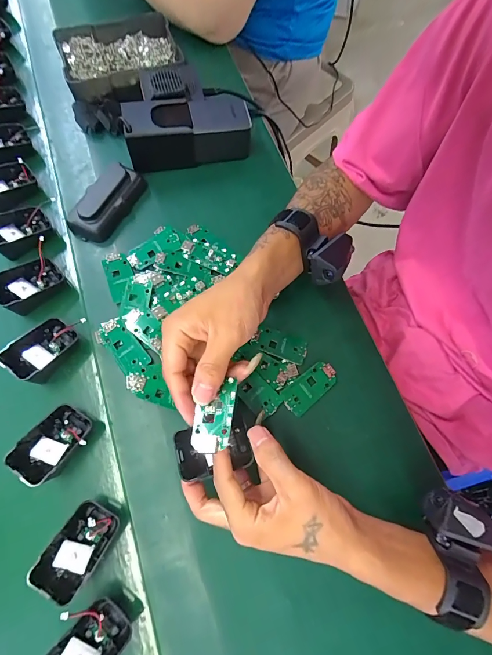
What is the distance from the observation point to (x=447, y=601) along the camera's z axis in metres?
0.24

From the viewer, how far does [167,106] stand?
408 millimetres

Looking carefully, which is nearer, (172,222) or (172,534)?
(172,534)

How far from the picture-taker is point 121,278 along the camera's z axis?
15.09 inches

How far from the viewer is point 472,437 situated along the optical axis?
1.347ft

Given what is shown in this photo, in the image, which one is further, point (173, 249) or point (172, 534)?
point (173, 249)

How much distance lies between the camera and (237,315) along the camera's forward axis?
26.8cm

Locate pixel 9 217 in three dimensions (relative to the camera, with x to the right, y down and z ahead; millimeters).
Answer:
(-282, -132, 395)

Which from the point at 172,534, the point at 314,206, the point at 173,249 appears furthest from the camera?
the point at 173,249

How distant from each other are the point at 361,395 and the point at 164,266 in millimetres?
264

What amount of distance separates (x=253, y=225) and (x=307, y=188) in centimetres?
8.5

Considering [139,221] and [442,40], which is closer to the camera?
[442,40]

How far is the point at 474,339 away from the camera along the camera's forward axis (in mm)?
371

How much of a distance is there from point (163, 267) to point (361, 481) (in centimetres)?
30.7

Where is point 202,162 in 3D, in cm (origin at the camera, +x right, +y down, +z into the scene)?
(-5.8, -22.3, 44.8)

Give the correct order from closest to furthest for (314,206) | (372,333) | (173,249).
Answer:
(314,206), (173,249), (372,333)

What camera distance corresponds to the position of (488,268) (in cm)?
29.3

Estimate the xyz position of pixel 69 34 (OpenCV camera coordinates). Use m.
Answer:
(-0.252, -0.418, 0.472)

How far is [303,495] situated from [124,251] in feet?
1.08

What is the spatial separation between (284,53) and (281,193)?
1.310 ft

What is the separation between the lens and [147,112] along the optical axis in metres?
0.40

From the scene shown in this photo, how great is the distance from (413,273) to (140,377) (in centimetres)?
34.3

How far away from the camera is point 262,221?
422 millimetres
